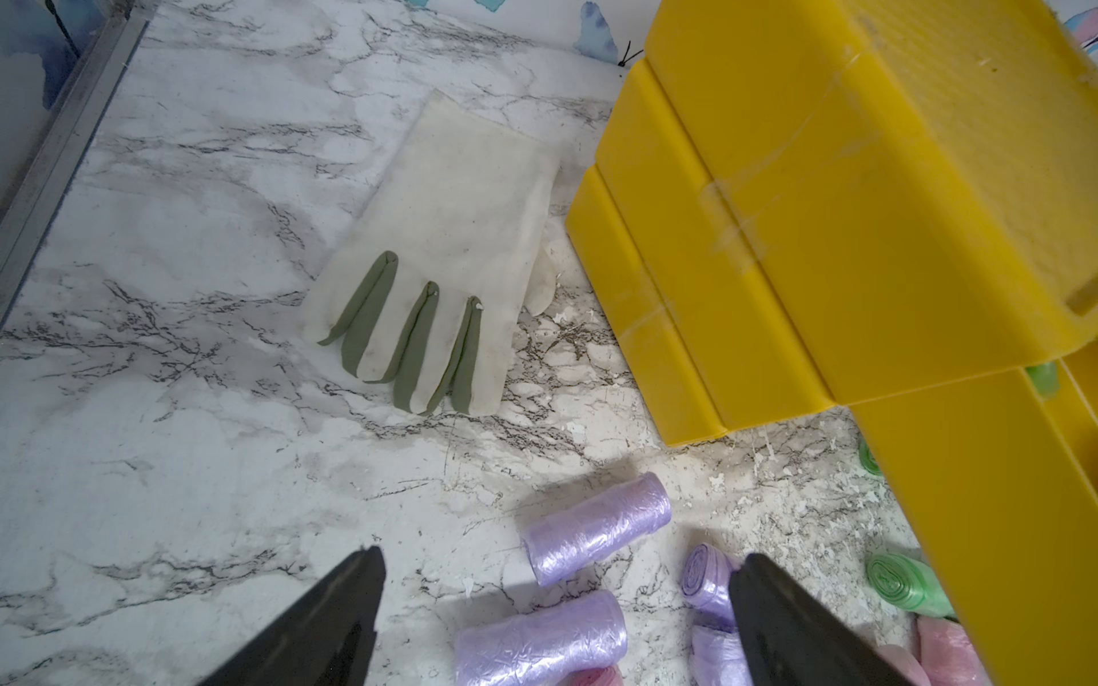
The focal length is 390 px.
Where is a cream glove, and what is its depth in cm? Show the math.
Position in the image: (452, 238)
Edge pixels: (356, 220), (523, 300)
Span in pixels = √((523 - 356)² + (300 - 220)²) = 185 px
Real span ≈ 14.1 cm
Distance from the camera = focal length · real span / span in pixels = 390 · 14.1 / 185 = 29.7 cm
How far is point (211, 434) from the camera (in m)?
0.236
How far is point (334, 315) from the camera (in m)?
0.268
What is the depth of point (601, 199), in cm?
28.1
